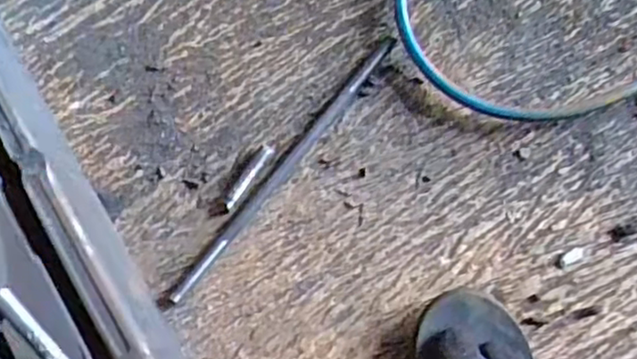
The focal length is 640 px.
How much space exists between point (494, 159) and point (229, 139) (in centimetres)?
23.5

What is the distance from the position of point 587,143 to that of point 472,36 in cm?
14.0

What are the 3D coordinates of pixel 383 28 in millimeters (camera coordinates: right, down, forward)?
(59, -139, 587)

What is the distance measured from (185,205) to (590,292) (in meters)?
0.352

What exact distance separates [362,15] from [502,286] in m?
0.273

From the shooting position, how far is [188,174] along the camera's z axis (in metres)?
0.566

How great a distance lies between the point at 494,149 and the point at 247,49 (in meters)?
0.242

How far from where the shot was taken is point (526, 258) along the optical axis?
0.546m

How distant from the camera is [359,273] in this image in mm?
546

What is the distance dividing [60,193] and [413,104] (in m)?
0.306

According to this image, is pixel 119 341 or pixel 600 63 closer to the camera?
pixel 119 341

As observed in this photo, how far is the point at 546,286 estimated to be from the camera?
21.26 inches

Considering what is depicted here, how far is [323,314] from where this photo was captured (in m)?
0.538

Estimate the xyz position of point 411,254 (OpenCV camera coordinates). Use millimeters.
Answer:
(80, 64, 549)

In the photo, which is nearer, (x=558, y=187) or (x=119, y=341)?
(x=119, y=341)

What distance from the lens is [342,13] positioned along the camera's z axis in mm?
597

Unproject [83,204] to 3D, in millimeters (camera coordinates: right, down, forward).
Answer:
(-192, 20, 524)

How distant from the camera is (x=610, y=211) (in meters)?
0.555

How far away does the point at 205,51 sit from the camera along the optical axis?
23.32 inches

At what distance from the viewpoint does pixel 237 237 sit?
550 mm

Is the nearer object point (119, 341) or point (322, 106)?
point (119, 341)
